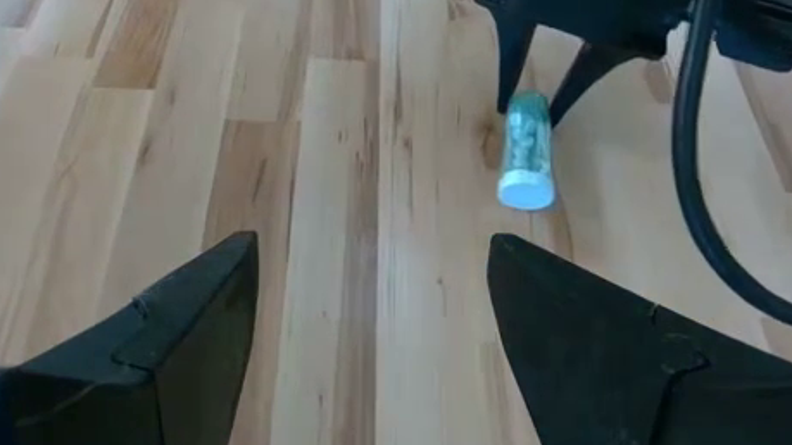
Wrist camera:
What is the current distance between the fingertips and the bottle, in metres? Leave out the unit.
Answer:
0.183
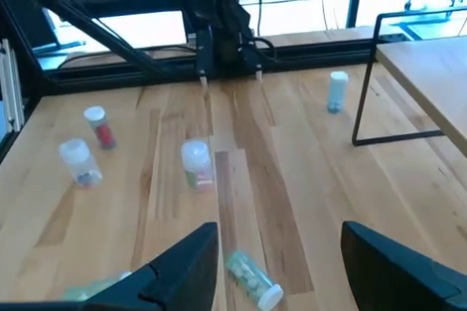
What is the current distance between the fingertips and the white cap located at (271, 297), in metres? Leave out the unit.
Answer:
0.208
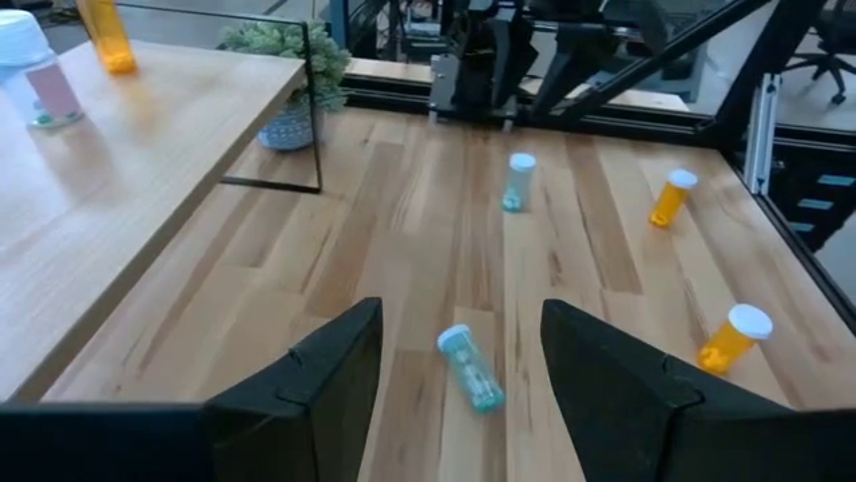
What is the current distance between the fingertips and the pale blue bottle located at (474, 374), in metres? Leave out the unit.
Answer:
0.227
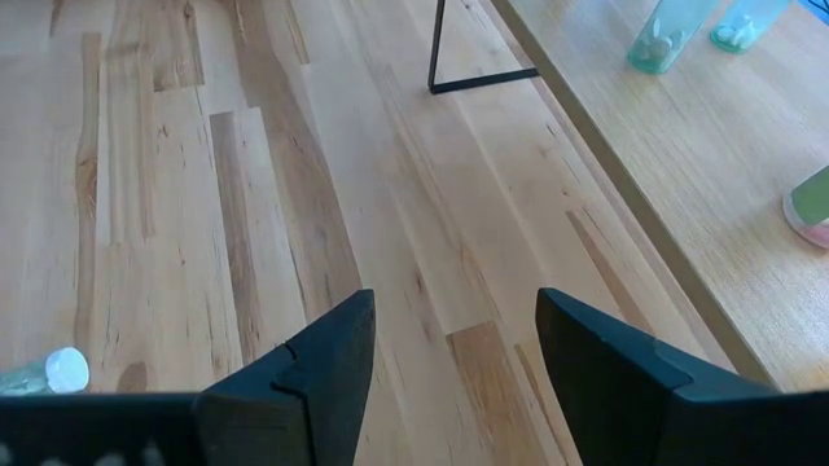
What is the current distance between the fingertips and the white cap, in metres? Leave out the unit.
Answer:
0.262
